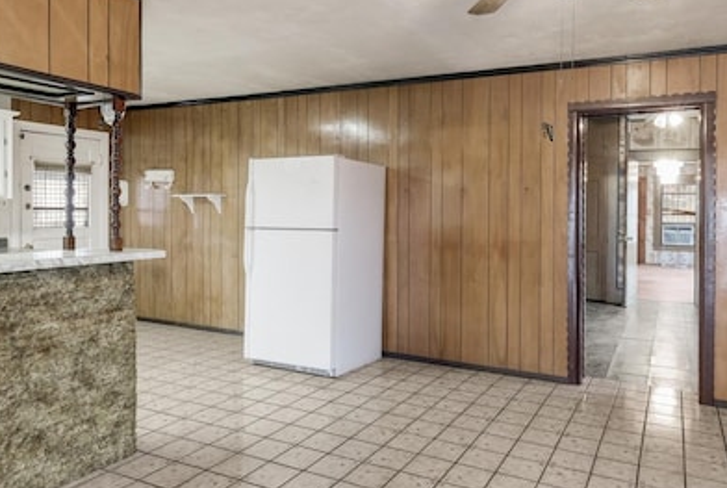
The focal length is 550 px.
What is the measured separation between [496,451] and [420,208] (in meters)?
2.27

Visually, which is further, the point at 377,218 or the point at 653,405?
the point at 377,218

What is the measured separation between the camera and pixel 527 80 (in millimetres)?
4178

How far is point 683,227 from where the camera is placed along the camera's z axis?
13495mm

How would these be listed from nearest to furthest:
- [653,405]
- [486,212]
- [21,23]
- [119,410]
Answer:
[21,23] < [119,410] < [653,405] < [486,212]

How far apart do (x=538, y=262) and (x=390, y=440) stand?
1846 millimetres

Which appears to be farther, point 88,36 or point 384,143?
point 384,143

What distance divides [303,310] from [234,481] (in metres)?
1.82

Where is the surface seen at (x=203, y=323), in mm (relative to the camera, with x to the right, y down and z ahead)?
(-1698, 845, 6233)

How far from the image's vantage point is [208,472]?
115 inches

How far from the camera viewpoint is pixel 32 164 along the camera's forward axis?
18.6ft

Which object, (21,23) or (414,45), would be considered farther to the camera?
(414,45)

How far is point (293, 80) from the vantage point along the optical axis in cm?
497

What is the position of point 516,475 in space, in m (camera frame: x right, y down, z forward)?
(0.77, 1.15, 2.76)

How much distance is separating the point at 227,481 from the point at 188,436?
66cm

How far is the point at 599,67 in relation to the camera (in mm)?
3894

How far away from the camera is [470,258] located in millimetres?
4536

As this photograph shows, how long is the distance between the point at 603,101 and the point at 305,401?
120 inches

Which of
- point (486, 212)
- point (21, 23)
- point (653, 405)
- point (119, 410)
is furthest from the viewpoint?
point (486, 212)

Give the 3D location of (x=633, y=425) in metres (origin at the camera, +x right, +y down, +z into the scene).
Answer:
(1.68, 1.12, 3.33)

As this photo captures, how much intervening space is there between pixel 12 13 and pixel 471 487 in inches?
115

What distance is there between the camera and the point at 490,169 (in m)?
4.39

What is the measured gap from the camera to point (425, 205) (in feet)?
15.5
